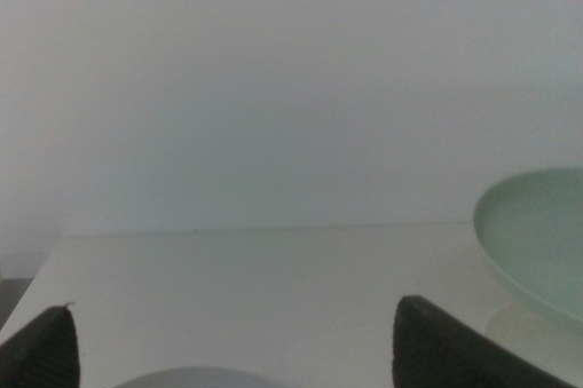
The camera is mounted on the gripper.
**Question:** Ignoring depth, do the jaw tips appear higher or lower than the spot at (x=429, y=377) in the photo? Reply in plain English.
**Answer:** The jaw tips are higher in the photo.

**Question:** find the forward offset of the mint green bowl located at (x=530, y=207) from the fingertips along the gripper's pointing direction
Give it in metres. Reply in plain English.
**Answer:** 0.300 m or so.

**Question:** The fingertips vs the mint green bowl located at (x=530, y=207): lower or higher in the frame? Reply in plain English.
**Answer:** The fingertips are lower in the frame.

